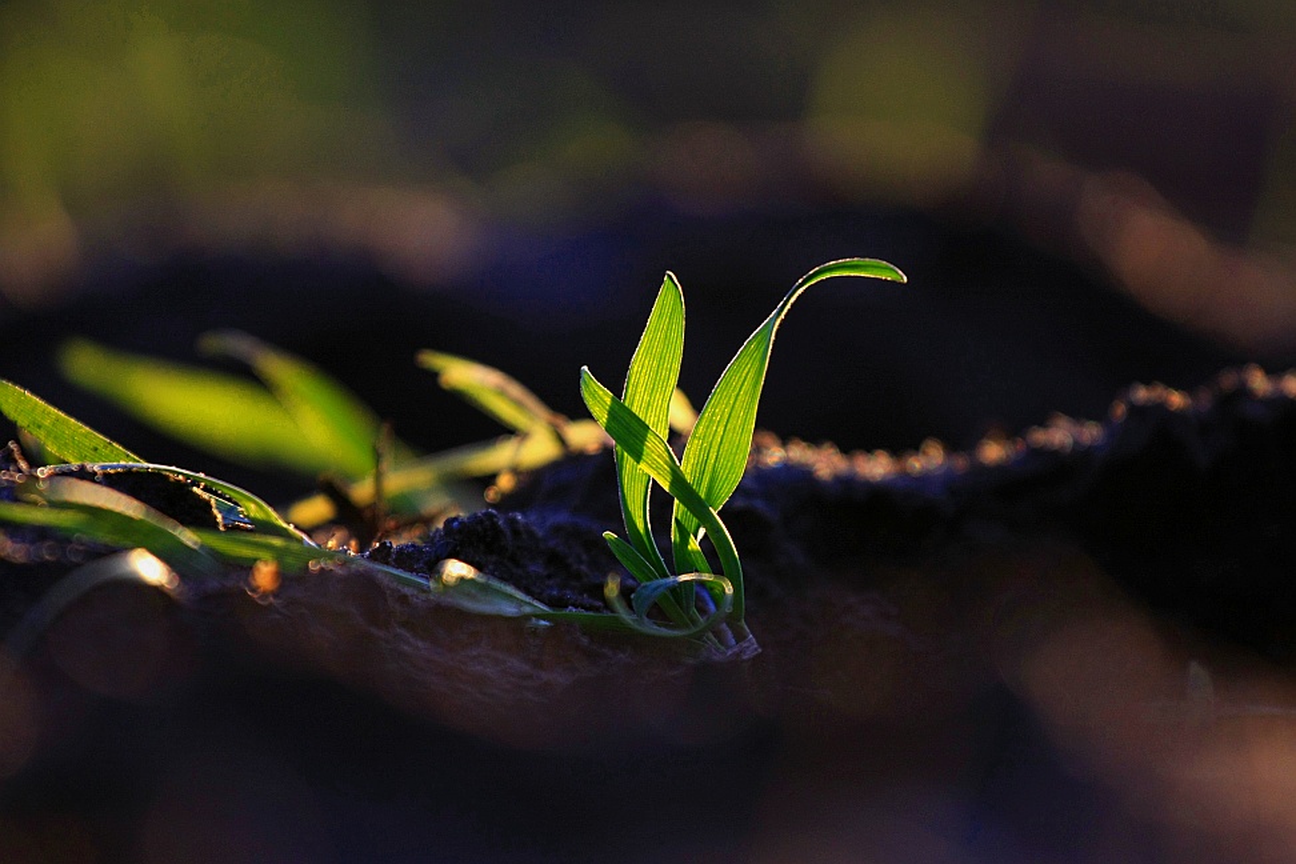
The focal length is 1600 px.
For this photo, is the grass sprout @ 695,467 or the narrow green leaf @ 459,468 closer to the camera? Answer in a sentence. -> The grass sprout @ 695,467 and the narrow green leaf @ 459,468 differ in depth, and the closer of them is the grass sprout.
